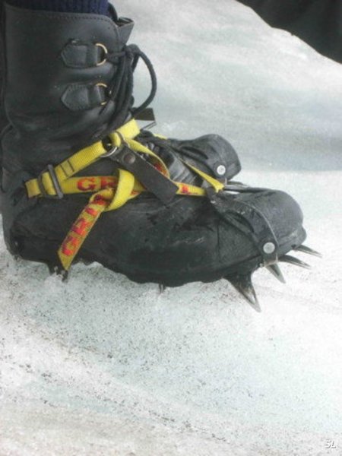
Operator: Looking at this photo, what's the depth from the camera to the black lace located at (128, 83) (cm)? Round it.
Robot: roughly 124 cm
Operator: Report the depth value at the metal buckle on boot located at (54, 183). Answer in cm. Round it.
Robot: roughly 122 cm
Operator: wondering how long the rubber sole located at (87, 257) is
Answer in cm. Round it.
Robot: roughly 29 cm
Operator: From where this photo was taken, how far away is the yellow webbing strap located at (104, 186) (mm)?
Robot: roughly 1225 mm
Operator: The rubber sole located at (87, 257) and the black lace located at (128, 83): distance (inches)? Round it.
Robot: roughly 7 in
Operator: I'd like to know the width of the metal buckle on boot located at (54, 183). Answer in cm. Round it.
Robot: roughly 2 cm
